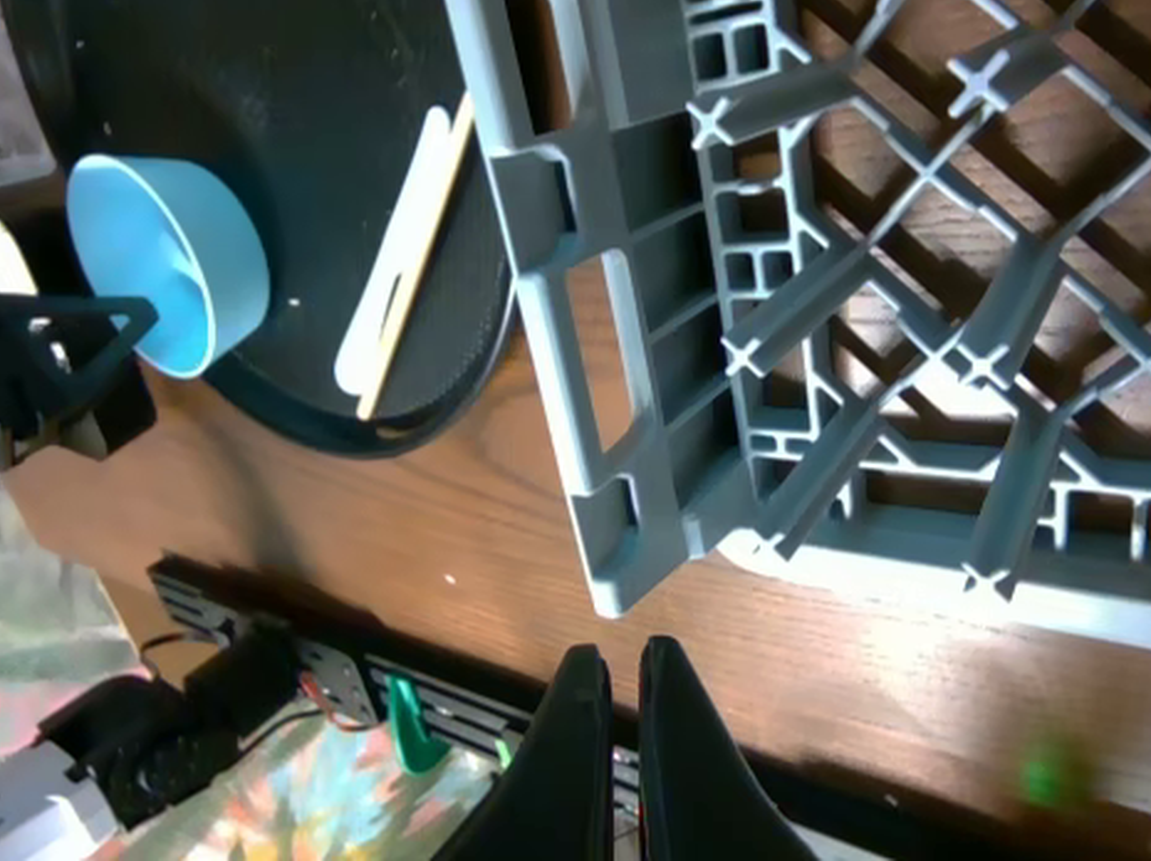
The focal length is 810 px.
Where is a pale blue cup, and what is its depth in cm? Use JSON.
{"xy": [125, 214], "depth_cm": 44.4}
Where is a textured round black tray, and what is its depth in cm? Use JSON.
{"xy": [263, 72], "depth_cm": 36.8}
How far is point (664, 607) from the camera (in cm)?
38.4
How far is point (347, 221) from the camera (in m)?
0.381
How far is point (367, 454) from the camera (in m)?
0.429
